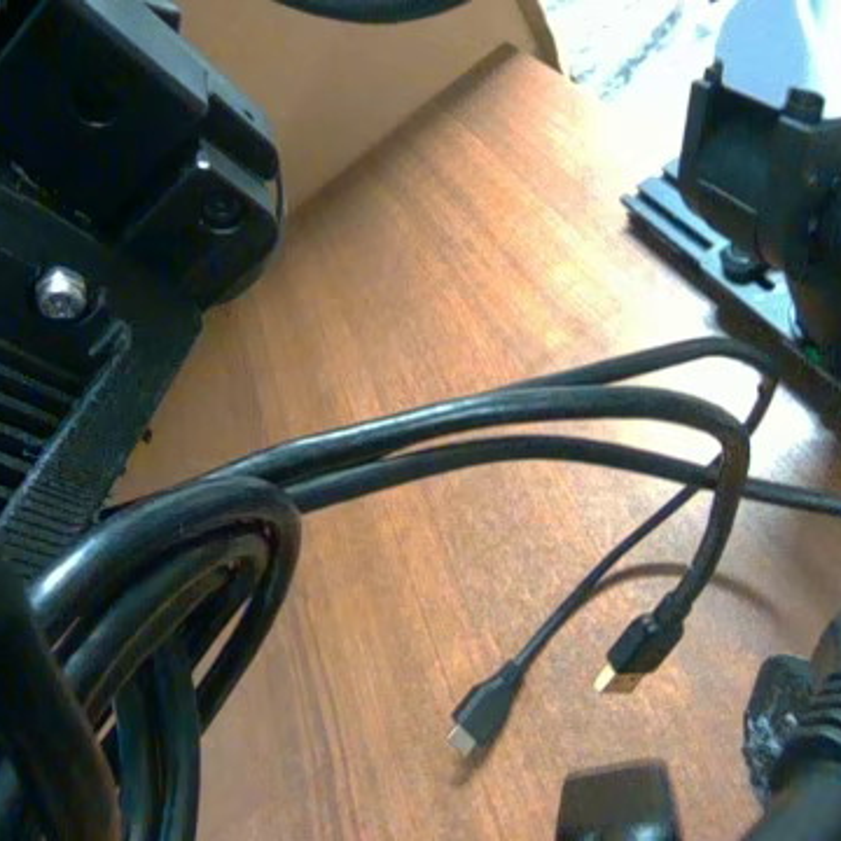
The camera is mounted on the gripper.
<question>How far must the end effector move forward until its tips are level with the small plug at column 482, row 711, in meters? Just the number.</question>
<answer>0.211</answer>
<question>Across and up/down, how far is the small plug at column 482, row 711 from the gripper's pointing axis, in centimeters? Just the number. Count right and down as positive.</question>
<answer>[4.3, 23.0]</answer>
